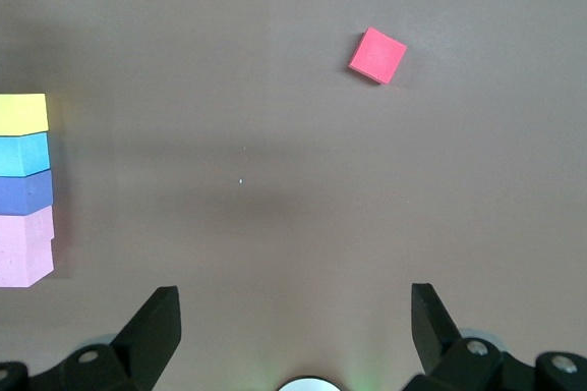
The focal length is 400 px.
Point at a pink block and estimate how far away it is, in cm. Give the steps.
Location: (378, 54)
Edges: (358, 46), (397, 66)
Size in the image = sqrt((397 - 358)^2 + (66 - 46)^2) = 44 px
Actual size ≈ 6.2 cm
Depth = focal length * actual size / size in the image = 400 * 6.2 / 44 = 56.4 cm
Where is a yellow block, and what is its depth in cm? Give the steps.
Location: (19, 113)
Edges: (20, 95), (21, 135)
Size in the image = sqrt((21 - 20)^2 + (135 - 95)^2) = 40 px
Actual size ≈ 5.9 cm
Depth = focal length * actual size / size in the image = 400 * 5.9 / 40 = 59.0 cm
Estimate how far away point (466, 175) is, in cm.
64.1
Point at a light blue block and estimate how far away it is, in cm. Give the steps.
Location: (19, 156)
Edges: (19, 136), (22, 176)
Size in the image = sqrt((22 - 19)^2 + (176 - 136)^2) = 40 px
Actual size ≈ 6.0 cm
Depth = focal length * actual size / size in the image = 400 * 6.0 / 40 = 60.0 cm
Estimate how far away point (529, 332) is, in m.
0.685
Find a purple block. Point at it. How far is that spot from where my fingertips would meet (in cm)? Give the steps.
Where the fingertips would meet: at (295, 291), depth ≈ 16.4 cm
Purple block: at (19, 197), depth ≈ 59.1 cm
Ahead = object depth - fingertip depth = 59.1 - 16.4 = 42.7 cm
Right of the fingertips ≈ -44.7 cm
Down from the fingertips ≈ 1.4 cm
Total distance = sqrt(ahead^2 + right^2 + down^2) = sqrt(42.7^2 + (-44.7)^2 + 1.4^2) = 61.8 cm
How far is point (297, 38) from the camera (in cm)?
60.8
